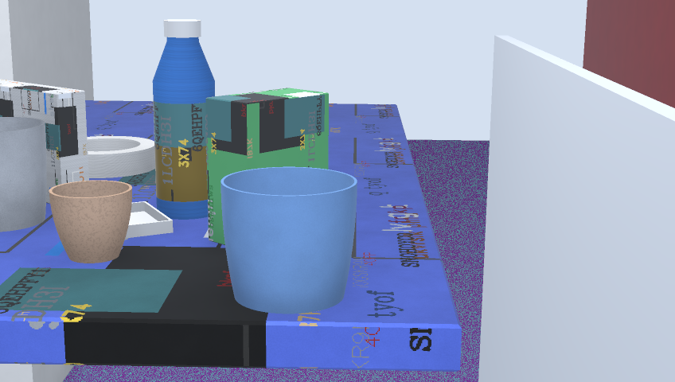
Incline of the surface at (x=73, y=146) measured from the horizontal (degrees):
90
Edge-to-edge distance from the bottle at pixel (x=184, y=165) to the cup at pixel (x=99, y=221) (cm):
8.5
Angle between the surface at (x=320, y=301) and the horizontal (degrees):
79
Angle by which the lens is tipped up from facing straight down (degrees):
77
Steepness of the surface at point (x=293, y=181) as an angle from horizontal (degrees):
89
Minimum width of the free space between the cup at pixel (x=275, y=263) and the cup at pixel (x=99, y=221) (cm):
9.5
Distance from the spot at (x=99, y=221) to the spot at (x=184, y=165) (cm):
13.7
